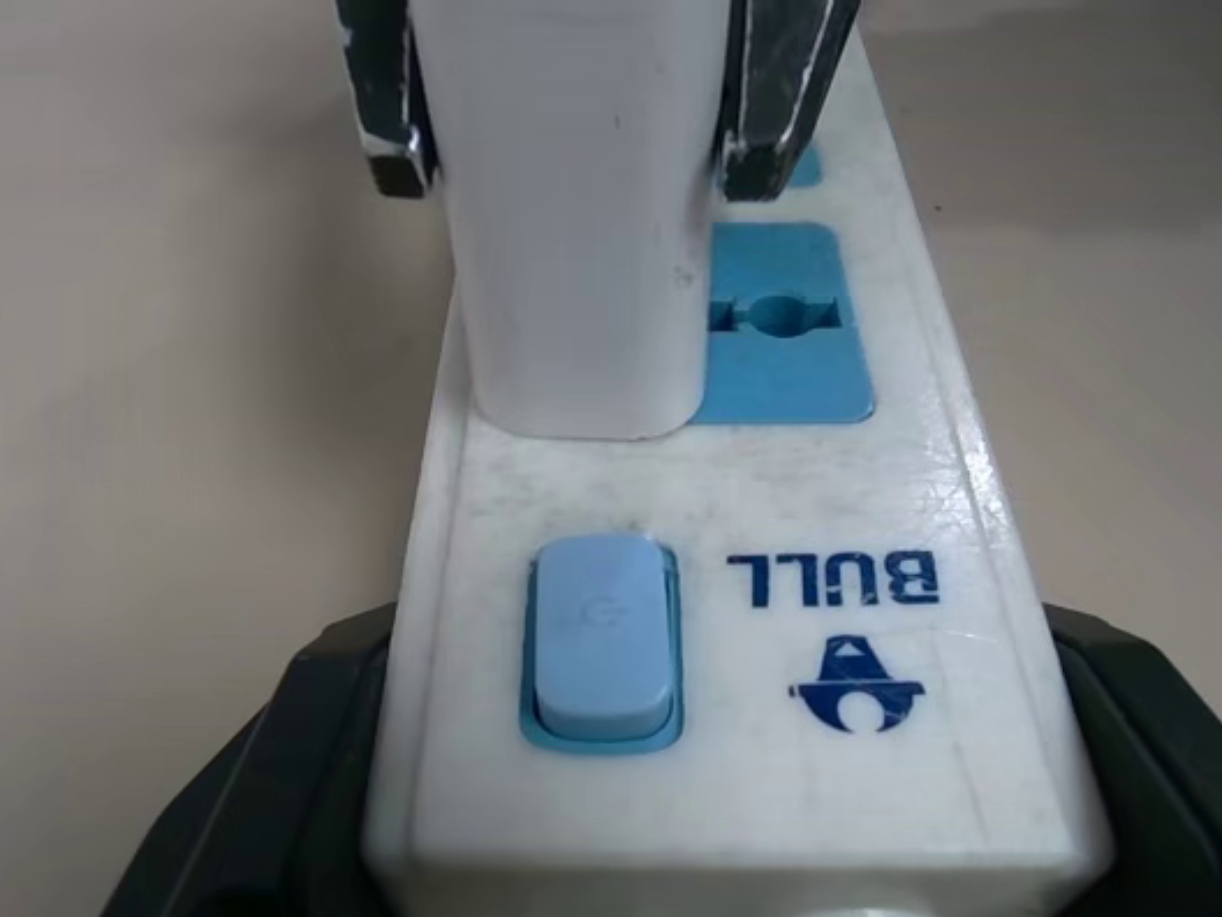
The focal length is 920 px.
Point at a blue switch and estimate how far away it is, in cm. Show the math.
Location: (602, 637)
Endpoints: (602, 536), (602, 753)
Apparent size = 753 - 536 = 217 px
Actual size: about 1.8 cm
Distance = focal length * actual size / apparent size = 920 * 1.8 / 217 = 7.6 cm
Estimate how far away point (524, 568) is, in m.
0.080
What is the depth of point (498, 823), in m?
0.067
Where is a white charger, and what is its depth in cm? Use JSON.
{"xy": [563, 230], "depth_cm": 7.2}
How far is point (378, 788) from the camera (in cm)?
7.0
